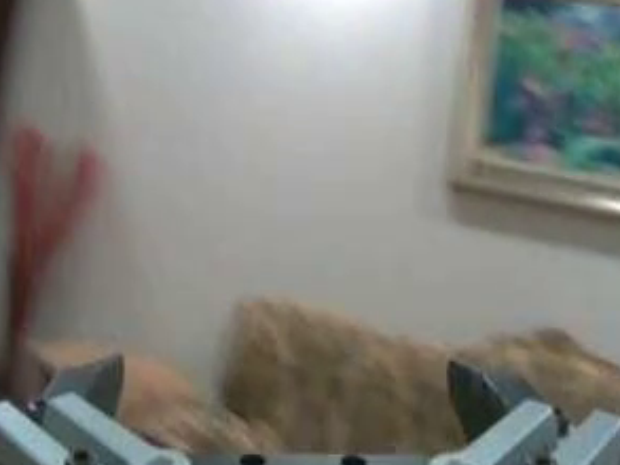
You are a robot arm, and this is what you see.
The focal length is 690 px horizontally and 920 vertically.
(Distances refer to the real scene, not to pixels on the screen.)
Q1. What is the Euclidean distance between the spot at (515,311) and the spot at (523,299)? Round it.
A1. 4 centimetres

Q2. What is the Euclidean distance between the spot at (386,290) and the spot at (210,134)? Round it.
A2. 79 centimetres

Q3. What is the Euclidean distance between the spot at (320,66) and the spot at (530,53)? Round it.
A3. 74 centimetres

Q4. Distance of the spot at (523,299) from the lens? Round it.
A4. 242 centimetres

